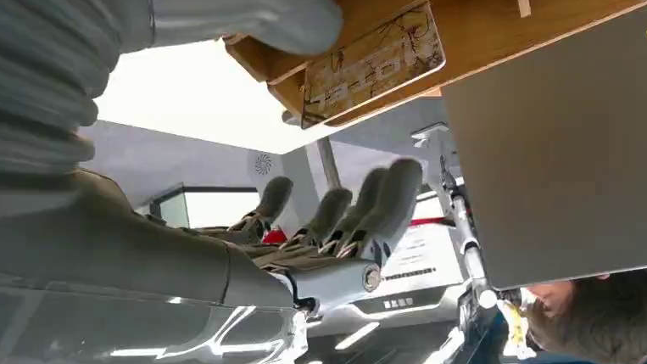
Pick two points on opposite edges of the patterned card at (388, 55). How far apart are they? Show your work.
True size ≈ 5.5 cm
Edge pixels: (301, 97), (438, 32)
Apparent size = √((438 - 301)² + (97 - 32)²) = 152 px
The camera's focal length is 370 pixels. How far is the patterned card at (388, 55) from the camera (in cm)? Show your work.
Distance = focal length · true size / apparent size = 370 · 5.5 / 152 = 13.4 cm
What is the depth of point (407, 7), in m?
0.14
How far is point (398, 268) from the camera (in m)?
6.13
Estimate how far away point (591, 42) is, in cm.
26.8
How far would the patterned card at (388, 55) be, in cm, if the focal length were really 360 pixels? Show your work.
Distance = focal length · true size / apparent size = 360 · 5.5 / 152 = 13.0 cm
